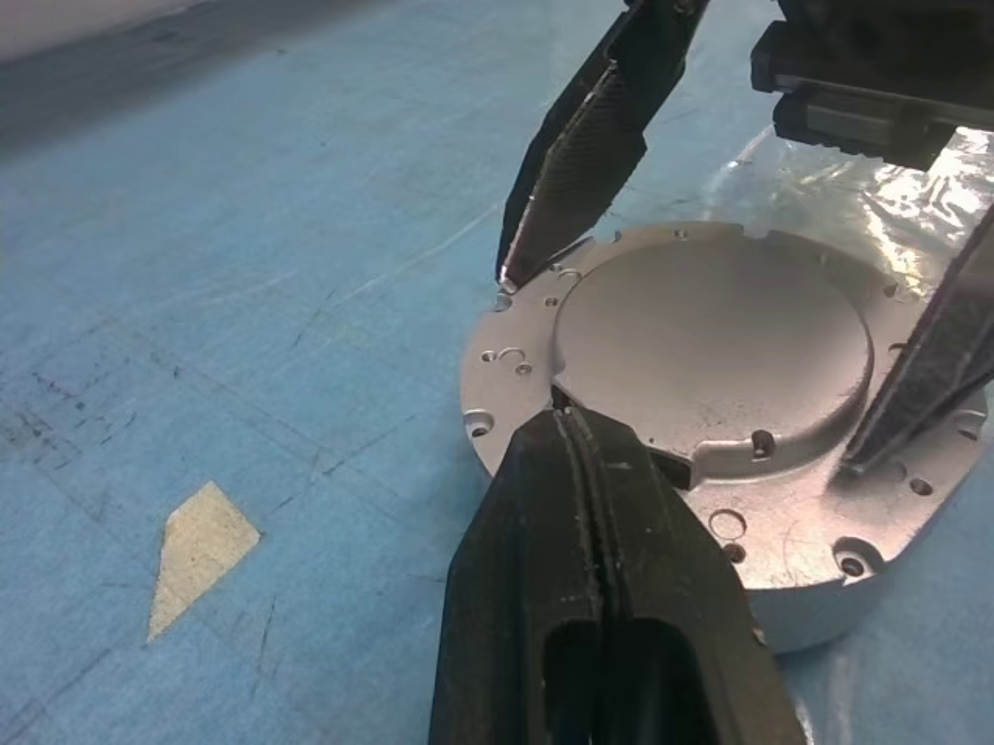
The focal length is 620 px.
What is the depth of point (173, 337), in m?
0.195
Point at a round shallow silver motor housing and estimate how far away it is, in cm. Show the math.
Pixel: (736, 348)
Endpoints: (534, 277), (927, 522)
Apparent size = √((927 − 534)² + (522 − 277)²) = 463 px
True size ≈ 8.6 cm
Depth = focal length × true size / apparent size = 620 × 8.6 / 463 = 11.5 cm
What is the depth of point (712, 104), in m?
0.286
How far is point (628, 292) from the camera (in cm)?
12.4
